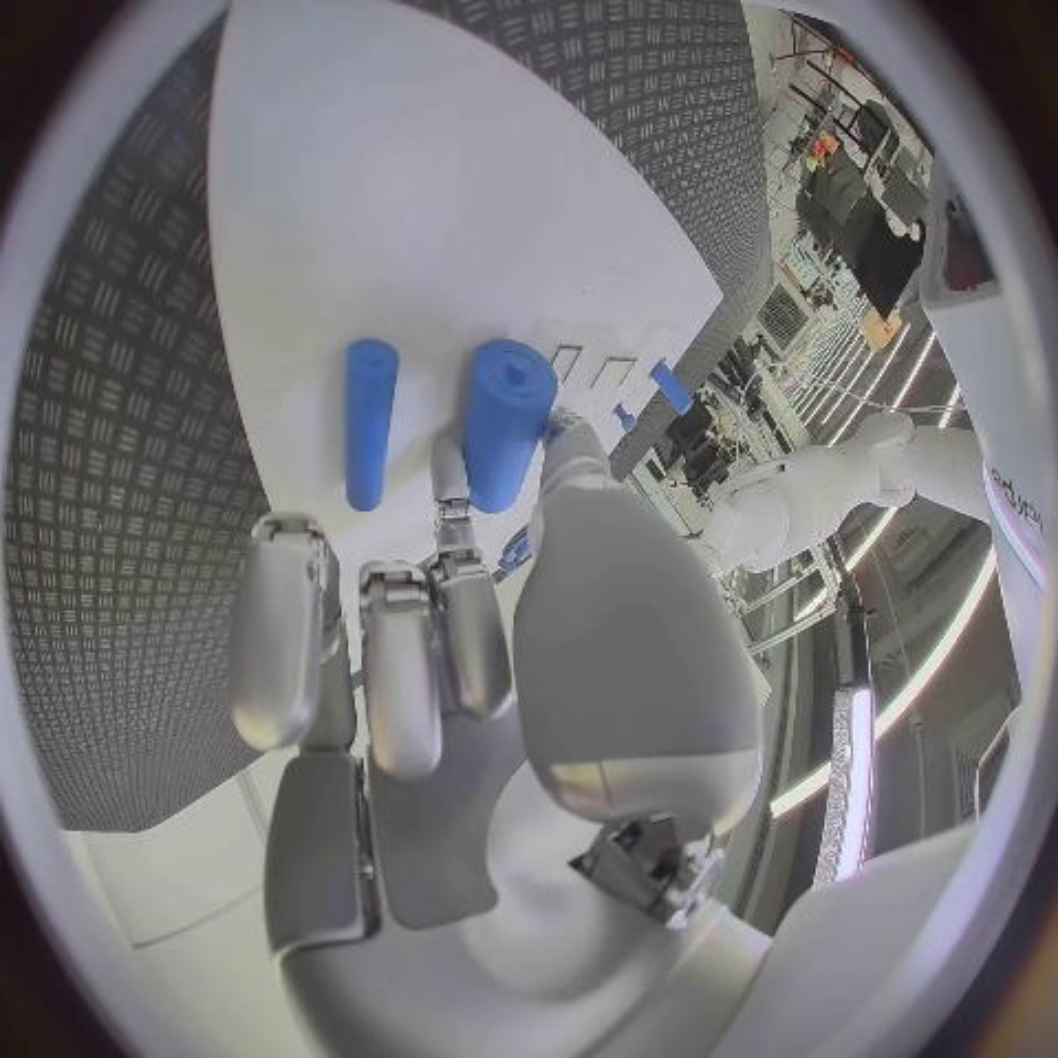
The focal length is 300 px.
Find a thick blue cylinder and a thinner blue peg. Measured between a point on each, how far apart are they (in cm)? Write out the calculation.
Thick blue cylinder: at (503, 422), depth ~ 10.3 cm
Thinner blue peg: at (369, 422), depth ~ 7.6 cm
Difference across the image ~ 3.7 cm
Depth difference = 10.3 - 7.6 = 2.7 cm
Straight-line distance = sqrt(difference across the image**2 + depth difference**2) = sqrt(3.7**2 + 2.7**2) = 4.6 cm
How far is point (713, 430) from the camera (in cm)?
159.3
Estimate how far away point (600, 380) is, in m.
0.156
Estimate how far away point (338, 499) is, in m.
0.109
